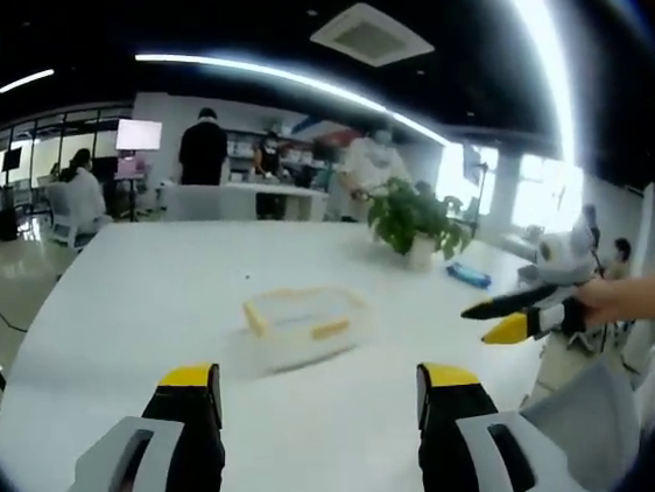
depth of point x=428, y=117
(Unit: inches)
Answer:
164.4 in or so.
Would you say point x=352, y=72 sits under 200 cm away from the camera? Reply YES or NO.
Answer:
NO
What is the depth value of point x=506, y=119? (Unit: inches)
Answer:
Roughly 118.8 in.
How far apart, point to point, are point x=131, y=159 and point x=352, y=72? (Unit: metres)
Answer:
About 3.272 m, straight-line.
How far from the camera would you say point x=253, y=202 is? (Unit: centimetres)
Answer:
Around 117.5 cm.
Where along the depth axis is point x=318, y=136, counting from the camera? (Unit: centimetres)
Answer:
It's roughly 507.6 cm from the lens.
